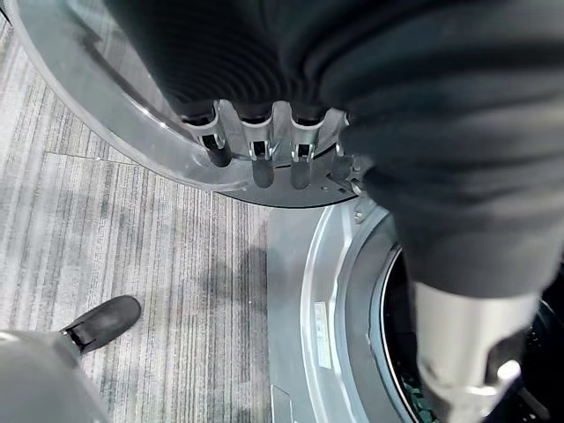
Please report the distance between the lens and the point at x=359, y=121.
Options: 17 millimeters | 33 millimeters | 64 millimeters | 9 millimeters
Answer: 64 millimeters
Of the two, the point at x=230, y=204 and the point at x=366, y=137, which is closest to the camera?
Options: the point at x=366, y=137 | the point at x=230, y=204
Answer: the point at x=366, y=137
In terms of distance from the camera, does the point at x=453, y=339 exceed the point at x=425, y=115?
Options: No | Yes
Answer: Yes
